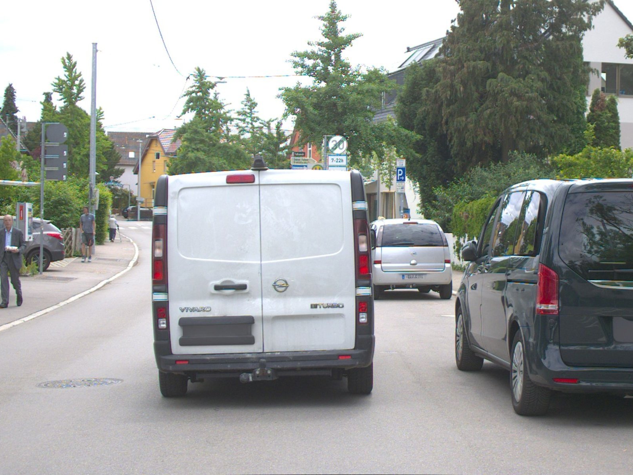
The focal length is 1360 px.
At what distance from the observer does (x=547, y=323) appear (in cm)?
1006

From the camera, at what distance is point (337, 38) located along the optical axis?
4324 centimetres

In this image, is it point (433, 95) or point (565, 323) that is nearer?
point (565, 323)

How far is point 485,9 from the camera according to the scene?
44931 millimetres

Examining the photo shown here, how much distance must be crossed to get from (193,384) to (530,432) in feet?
9.59

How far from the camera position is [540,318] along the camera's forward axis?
9961 mm

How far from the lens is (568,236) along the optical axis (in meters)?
9.83

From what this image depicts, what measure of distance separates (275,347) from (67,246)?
3255 centimetres

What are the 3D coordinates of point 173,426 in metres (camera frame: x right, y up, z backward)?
(-1.06, -1.40, -10.09)

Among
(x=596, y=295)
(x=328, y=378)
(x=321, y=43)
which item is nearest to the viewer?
(x=596, y=295)

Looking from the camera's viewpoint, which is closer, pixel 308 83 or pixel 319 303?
pixel 319 303

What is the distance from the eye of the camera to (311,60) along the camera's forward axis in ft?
139

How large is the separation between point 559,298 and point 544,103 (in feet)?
111

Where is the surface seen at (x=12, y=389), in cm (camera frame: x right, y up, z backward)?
(-281, -139, -1257)

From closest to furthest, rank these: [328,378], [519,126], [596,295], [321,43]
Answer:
1. [596,295]
2. [328,378]
3. [321,43]
4. [519,126]

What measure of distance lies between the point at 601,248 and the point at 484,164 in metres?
35.2

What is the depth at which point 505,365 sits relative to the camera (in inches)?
463

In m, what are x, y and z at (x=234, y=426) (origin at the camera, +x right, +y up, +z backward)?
(-0.61, -1.40, -10.13)

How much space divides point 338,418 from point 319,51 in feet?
110

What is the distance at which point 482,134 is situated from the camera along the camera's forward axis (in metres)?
44.3

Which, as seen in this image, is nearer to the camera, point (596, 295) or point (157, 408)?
point (596, 295)

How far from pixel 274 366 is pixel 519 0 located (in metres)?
35.9

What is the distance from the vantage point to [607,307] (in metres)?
9.78
